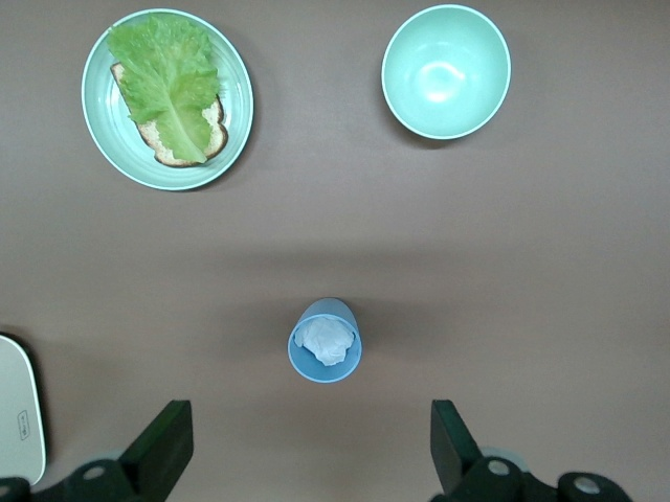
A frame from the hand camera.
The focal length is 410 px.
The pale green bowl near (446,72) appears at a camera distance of 462 millimetres.
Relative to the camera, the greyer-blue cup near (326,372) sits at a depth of 470 millimetres.
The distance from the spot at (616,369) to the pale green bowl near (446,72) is 445 millimetres.
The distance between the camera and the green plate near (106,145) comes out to 477 millimetres.
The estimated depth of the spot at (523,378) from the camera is 542 millimetres.
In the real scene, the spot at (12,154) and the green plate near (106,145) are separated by 135 millimetres, point to point.
